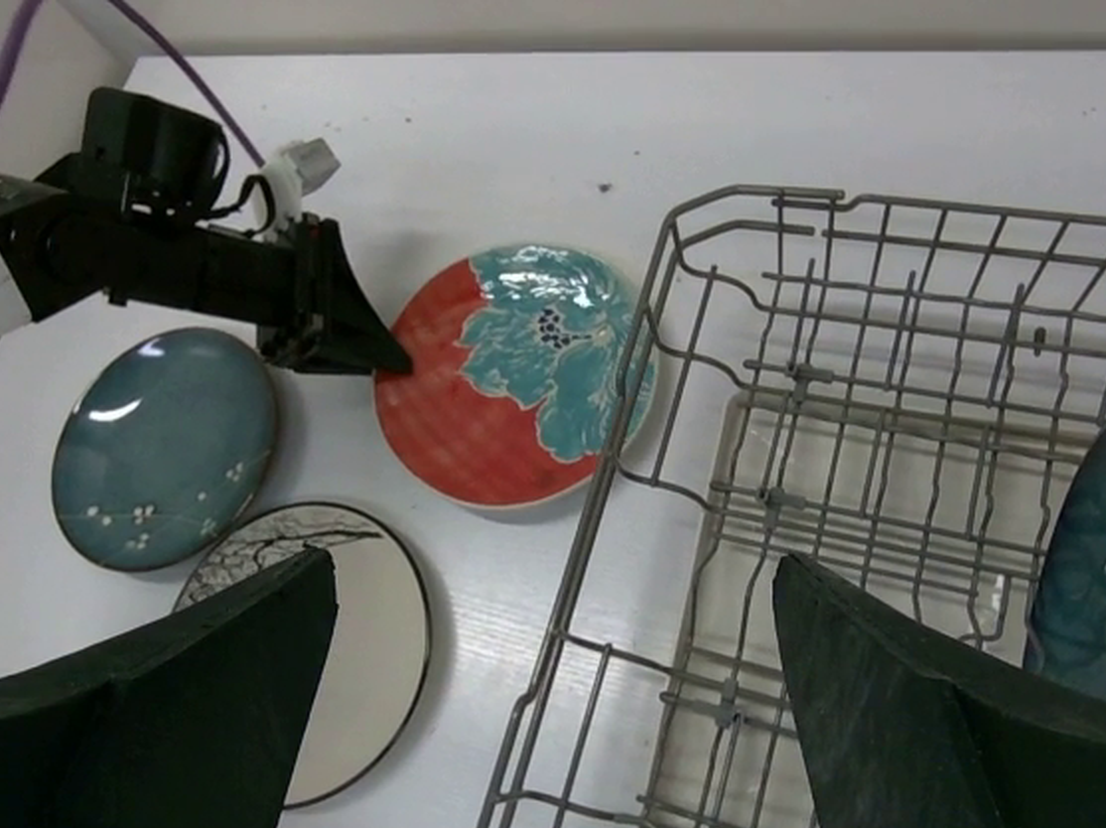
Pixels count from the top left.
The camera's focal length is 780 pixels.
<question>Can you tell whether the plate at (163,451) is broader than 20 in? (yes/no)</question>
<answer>No</answer>
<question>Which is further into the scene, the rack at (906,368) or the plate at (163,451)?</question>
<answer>The plate</answer>
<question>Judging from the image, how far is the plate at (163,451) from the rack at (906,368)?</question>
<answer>Approximately 22.7 in</answer>
